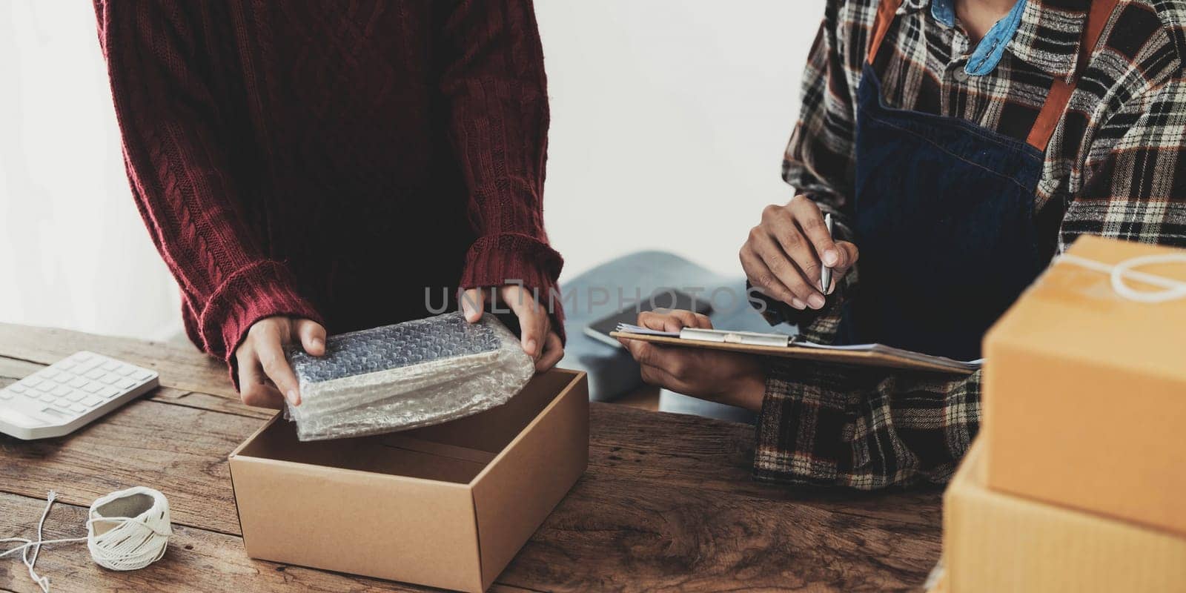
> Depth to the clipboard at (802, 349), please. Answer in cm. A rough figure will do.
Roughly 101cm from the viewpoint.
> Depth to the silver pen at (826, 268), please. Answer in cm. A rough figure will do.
Roughly 129cm from the viewpoint.
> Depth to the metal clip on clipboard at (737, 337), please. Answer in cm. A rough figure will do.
Roughly 105cm from the viewpoint.
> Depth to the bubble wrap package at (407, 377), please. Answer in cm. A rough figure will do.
Roughly 102cm from the viewpoint.
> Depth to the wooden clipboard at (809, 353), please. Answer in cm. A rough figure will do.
Roughly 102cm from the viewpoint.
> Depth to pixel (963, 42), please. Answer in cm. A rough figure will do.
Roughly 127cm from the viewpoint.
